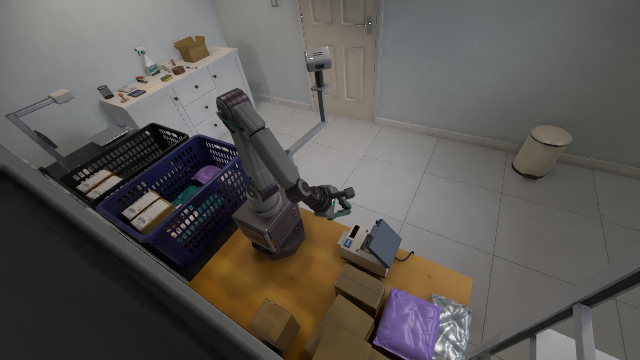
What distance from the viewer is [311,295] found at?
88.3cm

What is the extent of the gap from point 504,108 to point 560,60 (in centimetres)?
44.9

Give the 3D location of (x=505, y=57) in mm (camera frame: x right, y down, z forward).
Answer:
(1401, -925, 1853)

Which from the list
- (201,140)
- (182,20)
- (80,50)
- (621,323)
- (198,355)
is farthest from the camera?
(182,20)

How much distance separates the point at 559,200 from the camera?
1880 millimetres

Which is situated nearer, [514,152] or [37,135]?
[37,135]

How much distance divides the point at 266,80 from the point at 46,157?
2309 mm

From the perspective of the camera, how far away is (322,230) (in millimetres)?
1066

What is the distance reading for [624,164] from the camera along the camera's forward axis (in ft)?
6.295

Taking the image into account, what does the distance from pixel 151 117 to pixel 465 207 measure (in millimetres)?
2869

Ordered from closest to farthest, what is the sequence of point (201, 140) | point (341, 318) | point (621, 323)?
point (341, 318), point (201, 140), point (621, 323)

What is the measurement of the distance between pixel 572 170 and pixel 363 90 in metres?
1.969

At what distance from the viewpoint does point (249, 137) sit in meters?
0.569

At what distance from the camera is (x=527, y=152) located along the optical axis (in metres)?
1.970

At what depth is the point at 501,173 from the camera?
212.9 cm

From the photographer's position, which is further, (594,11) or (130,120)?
(130,120)

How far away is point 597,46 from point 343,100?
1.989 metres

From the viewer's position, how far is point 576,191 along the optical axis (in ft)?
6.289

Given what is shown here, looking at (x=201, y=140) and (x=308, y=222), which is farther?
(x=201, y=140)

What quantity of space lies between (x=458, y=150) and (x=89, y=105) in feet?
11.375

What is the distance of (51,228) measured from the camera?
1287 mm

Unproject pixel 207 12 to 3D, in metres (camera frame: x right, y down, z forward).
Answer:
(-1.322, -1.968, 2.883)

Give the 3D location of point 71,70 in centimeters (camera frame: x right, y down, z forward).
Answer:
(-209.0, -92.1, 206.3)
